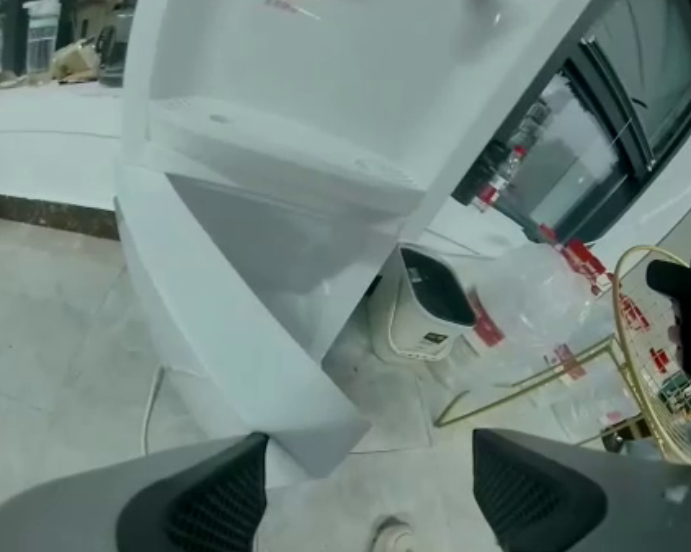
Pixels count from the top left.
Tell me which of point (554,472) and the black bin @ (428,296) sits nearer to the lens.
Looks like point (554,472).
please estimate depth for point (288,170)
About 17.5 centimeters from the camera.
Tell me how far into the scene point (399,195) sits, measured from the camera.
Roughly 21.1 centimeters from the viewpoint.
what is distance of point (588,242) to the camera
Its depth is about 100.0 centimeters.
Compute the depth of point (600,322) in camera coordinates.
Depth: 54.8 centimeters.
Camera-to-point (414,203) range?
The camera is 22.6 centimeters from point (414,203).
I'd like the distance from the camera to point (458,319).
The camera is 59.1 centimeters from point (458,319).
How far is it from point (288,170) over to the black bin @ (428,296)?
Around 57.3 centimeters, point to point.
